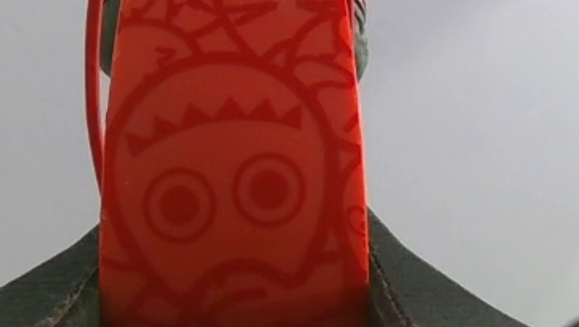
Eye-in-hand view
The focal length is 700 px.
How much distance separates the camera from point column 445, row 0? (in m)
Approximately 0.760 meters.
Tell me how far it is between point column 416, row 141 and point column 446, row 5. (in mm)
Approximately 155 millimeters.
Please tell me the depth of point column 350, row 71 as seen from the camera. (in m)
0.106 meters or so.
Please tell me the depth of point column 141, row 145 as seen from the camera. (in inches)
Approximately 4.0 inches.
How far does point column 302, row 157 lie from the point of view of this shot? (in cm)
I'd say 10.1 centimeters.
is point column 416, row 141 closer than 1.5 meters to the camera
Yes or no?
Yes.
